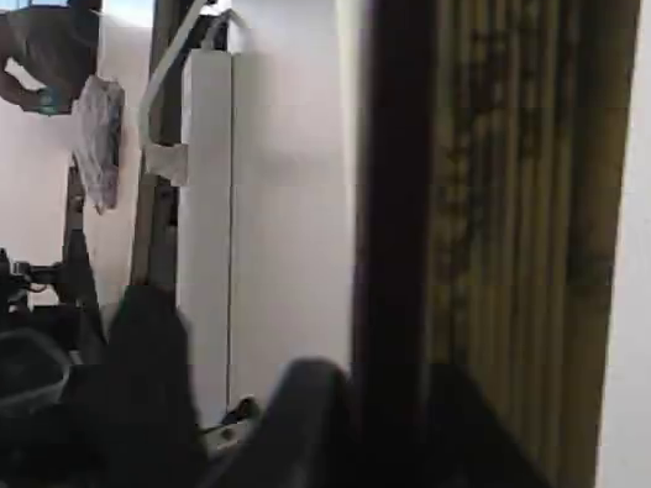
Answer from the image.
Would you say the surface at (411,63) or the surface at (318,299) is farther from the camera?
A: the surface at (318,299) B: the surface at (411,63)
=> A
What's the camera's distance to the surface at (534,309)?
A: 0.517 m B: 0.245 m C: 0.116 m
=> C
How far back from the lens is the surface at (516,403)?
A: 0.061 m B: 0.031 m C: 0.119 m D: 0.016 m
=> C
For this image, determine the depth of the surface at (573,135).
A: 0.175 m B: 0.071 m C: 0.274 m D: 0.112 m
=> D
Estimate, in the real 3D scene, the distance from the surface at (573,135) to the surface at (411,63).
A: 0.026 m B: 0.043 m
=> A
